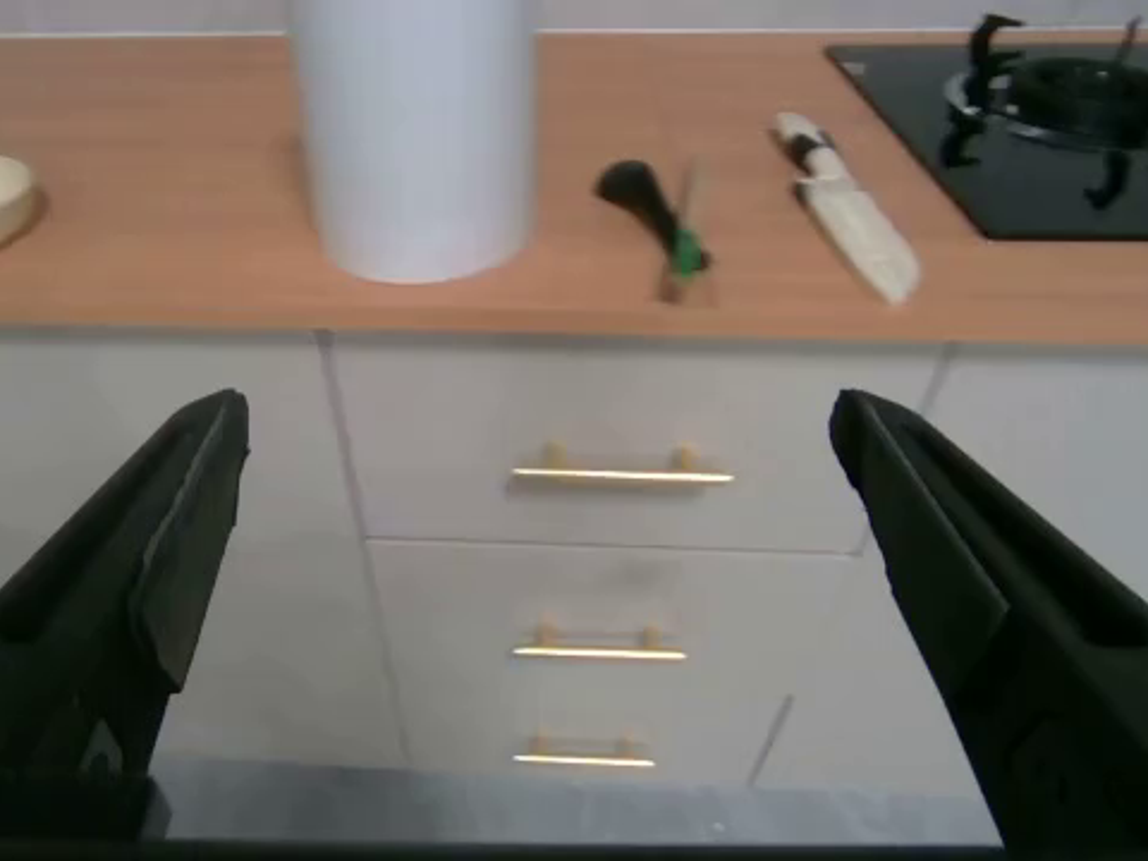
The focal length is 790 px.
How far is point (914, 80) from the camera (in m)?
0.711
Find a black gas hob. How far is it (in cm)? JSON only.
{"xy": [1065, 120], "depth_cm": 62.2}
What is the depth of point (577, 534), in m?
0.626
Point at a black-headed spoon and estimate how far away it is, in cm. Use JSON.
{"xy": [649, 209], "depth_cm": 52.4}
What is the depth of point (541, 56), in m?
0.784
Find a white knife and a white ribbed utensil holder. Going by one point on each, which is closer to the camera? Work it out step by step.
White knife: pixel (850, 204), depth ≈ 52.0 cm
White ribbed utensil holder: pixel (412, 132), depth ≈ 41.3 cm
Comparison: 41.3 < 52.0
Closer: white ribbed utensil holder
